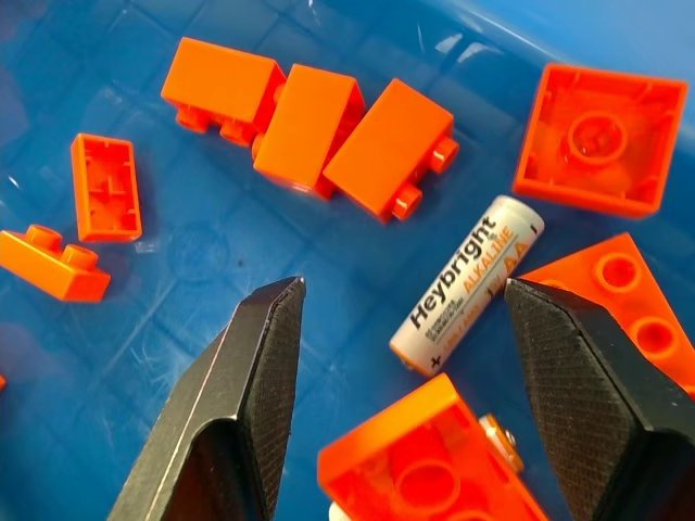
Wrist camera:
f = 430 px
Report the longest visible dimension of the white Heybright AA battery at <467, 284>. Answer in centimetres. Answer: 5.4
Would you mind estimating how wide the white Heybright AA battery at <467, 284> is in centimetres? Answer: 1.6
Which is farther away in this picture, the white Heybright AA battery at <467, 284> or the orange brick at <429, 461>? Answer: white Heybright AA battery
